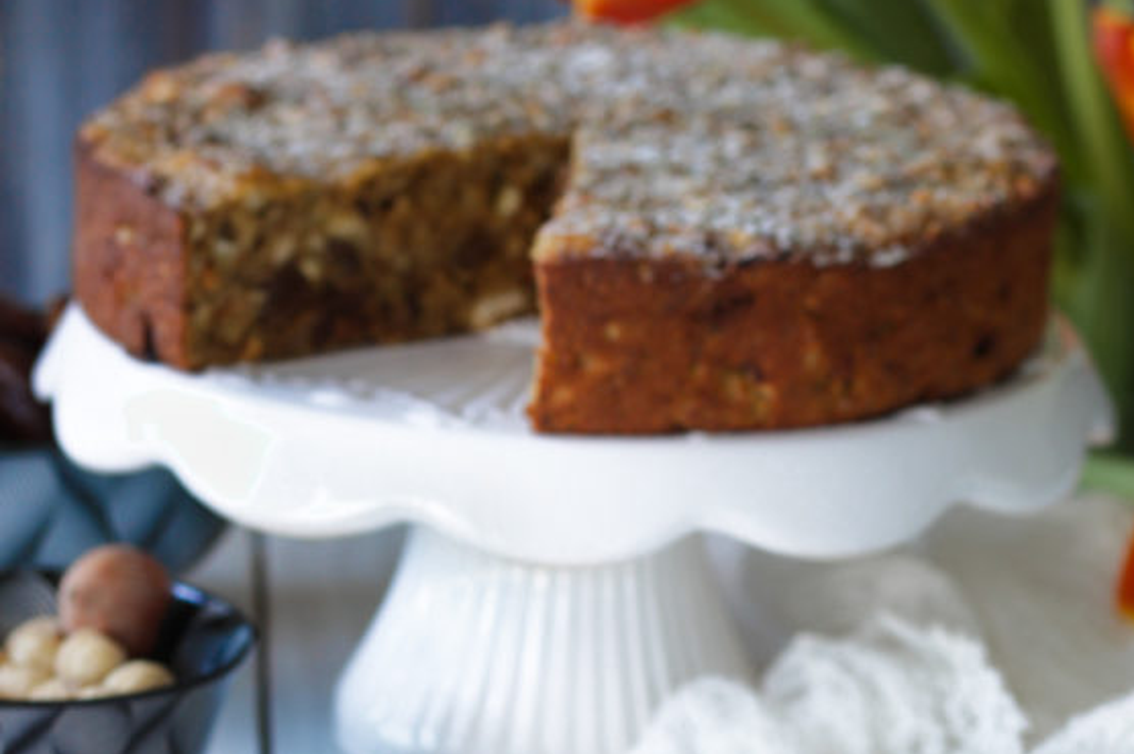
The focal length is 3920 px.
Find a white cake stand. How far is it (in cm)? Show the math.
Location: (545, 524)
Endpoints: (70, 451), (1063, 492)
Apparent size = √((1063 - 70)² + (492 - 451)²) = 994 px
Actual size ≈ 22.3 cm
Depth = focal length × actual size / apparent size = 3920 × 22.3 / 994 = 87.9 cm
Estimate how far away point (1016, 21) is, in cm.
114.2
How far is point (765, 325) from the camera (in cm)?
85.0
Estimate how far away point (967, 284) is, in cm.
87.7
